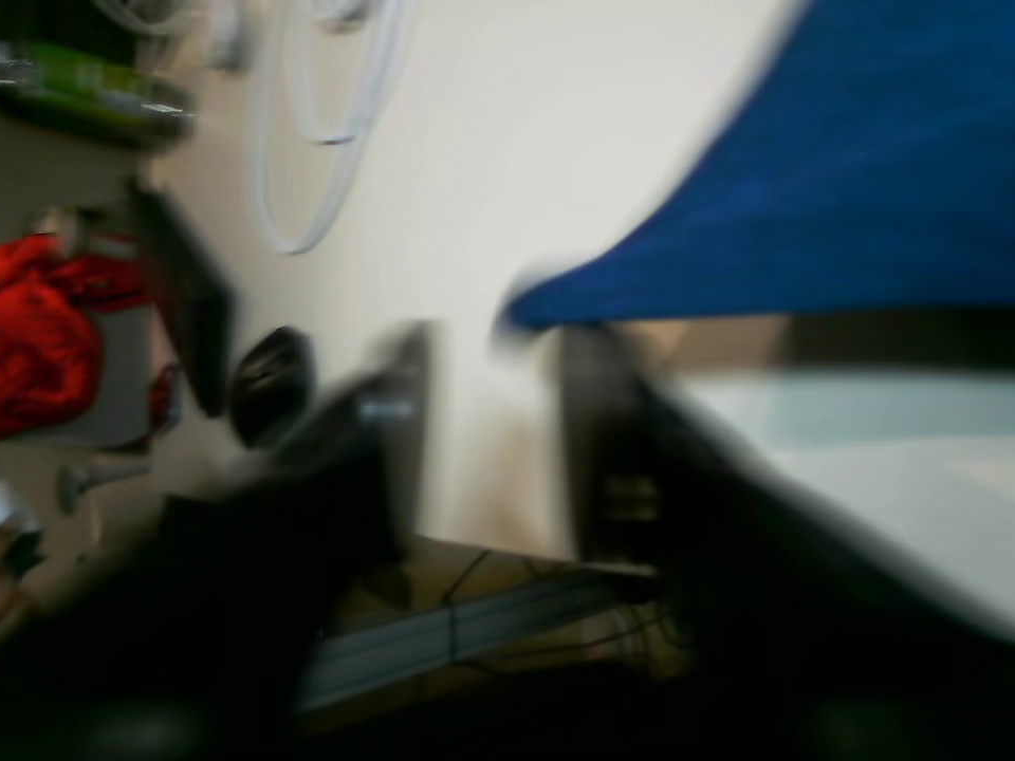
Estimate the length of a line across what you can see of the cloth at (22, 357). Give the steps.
True size ~ 44.5 cm
Opposite edges: (14, 432), (37, 236)
Size in pixels = sqrt((37 - 14)**2 + (432 - 236)**2) = 197 px
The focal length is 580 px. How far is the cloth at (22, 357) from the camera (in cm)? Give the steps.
Distance from the camera = focal length * true size / size in pixels = 580 * 44.5 / 197 = 131.0 cm
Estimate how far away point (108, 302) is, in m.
1.416
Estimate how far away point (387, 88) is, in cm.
30.2
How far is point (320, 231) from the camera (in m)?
0.365
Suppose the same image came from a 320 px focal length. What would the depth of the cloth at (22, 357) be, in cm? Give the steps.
Distance from the camera = focal length * true size / size in pixels = 320 * 44.5 / 197 = 72.3 cm
